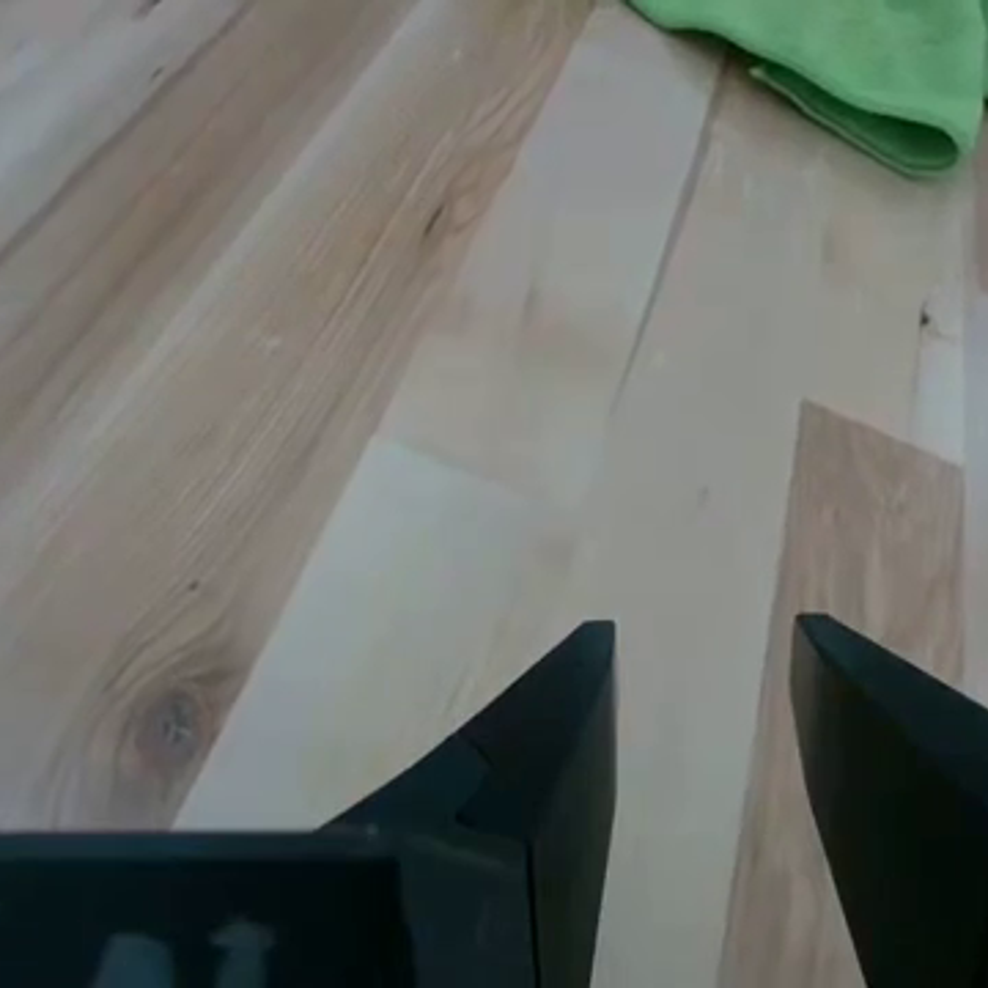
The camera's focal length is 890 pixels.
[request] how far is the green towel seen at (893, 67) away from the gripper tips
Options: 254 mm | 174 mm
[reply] 254 mm
